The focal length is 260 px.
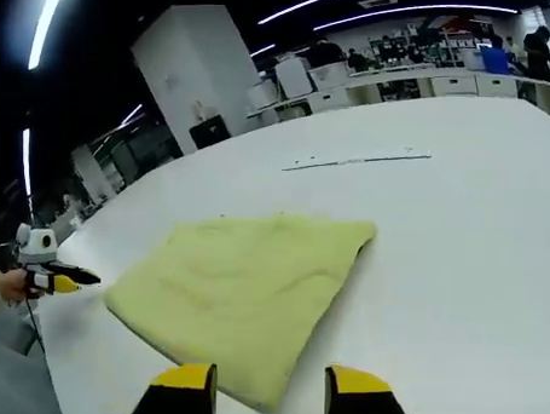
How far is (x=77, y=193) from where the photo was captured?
4.36 metres

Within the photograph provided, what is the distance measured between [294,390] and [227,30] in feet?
12.12

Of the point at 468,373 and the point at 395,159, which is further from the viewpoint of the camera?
the point at 395,159

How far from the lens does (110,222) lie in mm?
886

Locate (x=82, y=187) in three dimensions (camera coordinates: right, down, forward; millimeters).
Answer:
(-4185, -617, 4465)

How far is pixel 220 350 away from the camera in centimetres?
18.7

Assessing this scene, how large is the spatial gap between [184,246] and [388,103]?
821mm

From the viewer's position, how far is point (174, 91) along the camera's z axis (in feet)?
9.00

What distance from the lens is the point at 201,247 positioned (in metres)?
0.35

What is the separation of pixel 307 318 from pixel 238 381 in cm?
7.2

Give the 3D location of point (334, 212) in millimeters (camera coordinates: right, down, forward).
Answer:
(75, 6, 318)

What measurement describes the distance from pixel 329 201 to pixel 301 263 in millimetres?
133

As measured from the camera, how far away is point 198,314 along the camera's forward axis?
23.6cm

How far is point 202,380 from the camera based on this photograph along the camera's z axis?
0.07 meters

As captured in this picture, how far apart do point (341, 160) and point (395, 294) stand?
1.036 ft

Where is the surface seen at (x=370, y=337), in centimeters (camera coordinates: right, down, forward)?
(7.0, 9.0, 15.6)

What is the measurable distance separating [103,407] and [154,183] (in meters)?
1.10

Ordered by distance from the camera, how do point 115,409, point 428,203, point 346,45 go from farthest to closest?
point 346,45 > point 428,203 > point 115,409

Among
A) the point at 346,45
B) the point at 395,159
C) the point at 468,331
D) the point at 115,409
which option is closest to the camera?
the point at 468,331

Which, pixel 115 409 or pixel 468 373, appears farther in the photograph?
pixel 115 409

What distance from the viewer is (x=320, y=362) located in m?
0.15

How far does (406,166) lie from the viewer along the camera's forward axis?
0.35 m
